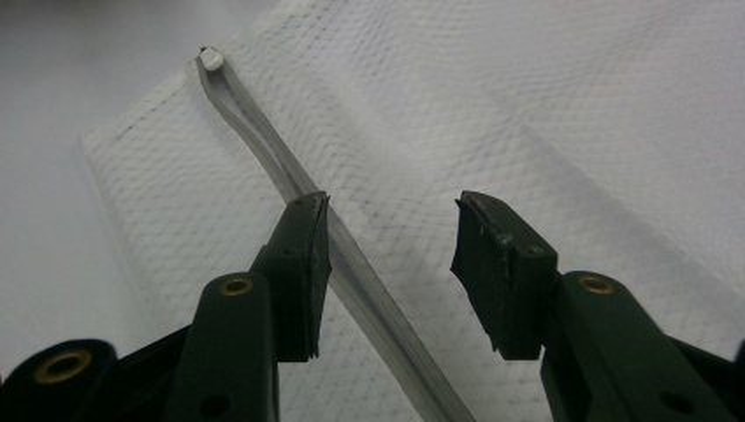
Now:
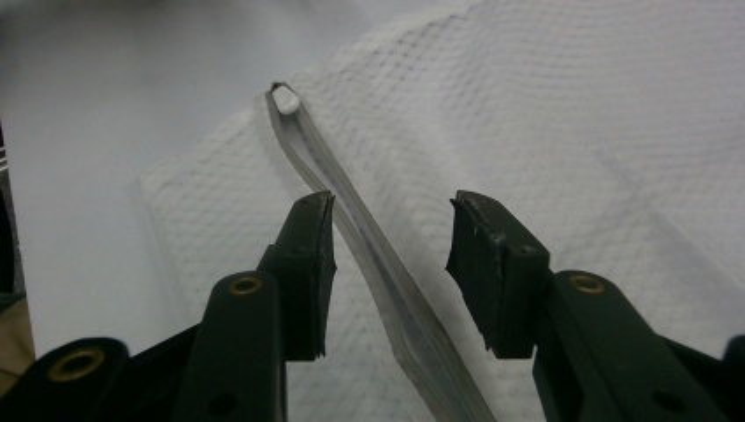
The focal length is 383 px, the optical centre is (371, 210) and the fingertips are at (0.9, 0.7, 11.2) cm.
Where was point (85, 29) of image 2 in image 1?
[22, 12]
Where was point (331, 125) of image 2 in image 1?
[253, 78]
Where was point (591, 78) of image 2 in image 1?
[477, 27]
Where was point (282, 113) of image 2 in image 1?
[209, 70]
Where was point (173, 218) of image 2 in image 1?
[115, 171]
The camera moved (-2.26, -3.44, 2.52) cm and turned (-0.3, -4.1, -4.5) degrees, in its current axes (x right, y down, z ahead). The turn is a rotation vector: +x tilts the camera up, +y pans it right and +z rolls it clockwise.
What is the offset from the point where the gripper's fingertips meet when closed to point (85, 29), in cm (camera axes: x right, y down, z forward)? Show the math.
Match in image 1: (22, 12)
Lens distortion: small
Without the rotation = (22, 12) rotated by (0.3, 4.1, 4.5) degrees = (84, -3)
Disparity in y = -3 - 29 = -32 px
Pixels from centre = -3 - 210 = -213 px
Depth = (focal length * move down - pixels from centre * move ahead) / disparity = (383 * (-3.44) - (-213) * 2.52) / (-32) = (-1317.52 - (-536.76)) / (-32) = -780.76 / (-32) = 24.4 cm
Right of the camera: about -18.4 cm
Down from the camera: about -11.7 cm
From the fingertips = (right, down, depth) - fingertips = (-18.4, -11.7, 24.4) - (0.9, 0.7, 11.2) = (-19.3, -12.4, 13.2) cm
If I closed now, would that point be between the fingertips? no
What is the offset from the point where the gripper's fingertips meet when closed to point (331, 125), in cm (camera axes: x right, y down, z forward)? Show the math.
Match in image 1: (253, 78)
Lens distortion: small
Without the rotation = (253, 78) rotated by (0.3, 4.1, 4.5) degrees = (293, 71)
Disparity in y = 71 - 125 = -54 px
Pixels from centre = 71 - 210 = -139 px
Depth = (focal length * move down - pixels from centre * move ahead) / disparity = (383 * (-3.44) - (-139) * 2.52) / (-54) = (-1317.52 - (-350.28)) / (-54) = -967.24 / (-54) = 17.9 cm
Right of the camera = (x - centre x) * depth / focal length = (331 - 371) * 17.9 / 383 = -1.9 cm
Down from the camera = (y - centre y) * depth / focal length = (125 - 210) * 17.9 / 383 = -4.0 cm
From the fingertips = (right, down, depth) - fingertips = (-1.9, -4.0, 17.9) - (0.9, 0.7, 11.2) = (-2.8, -4.7, 6.7) cm
If I closed now, would that point be between the fingertips? no
